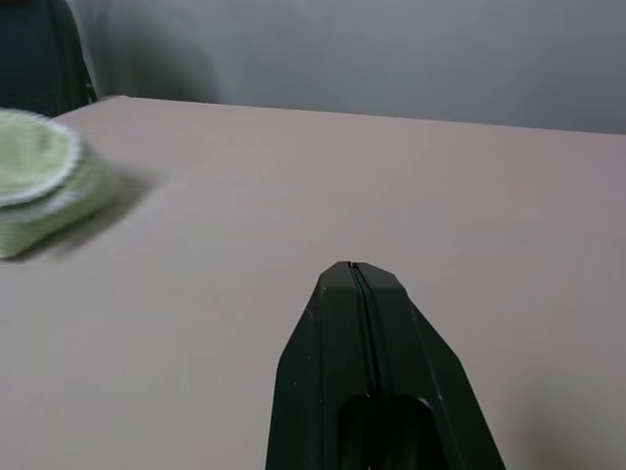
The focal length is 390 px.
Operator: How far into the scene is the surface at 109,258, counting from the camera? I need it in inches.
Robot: 10.9 inches
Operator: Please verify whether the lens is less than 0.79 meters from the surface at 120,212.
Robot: yes
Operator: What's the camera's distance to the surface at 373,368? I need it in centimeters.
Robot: 6.2 centimeters
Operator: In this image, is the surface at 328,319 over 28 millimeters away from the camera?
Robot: yes
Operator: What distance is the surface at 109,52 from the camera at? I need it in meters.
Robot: 0.860 meters
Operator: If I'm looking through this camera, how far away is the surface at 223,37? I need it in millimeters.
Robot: 817 millimeters
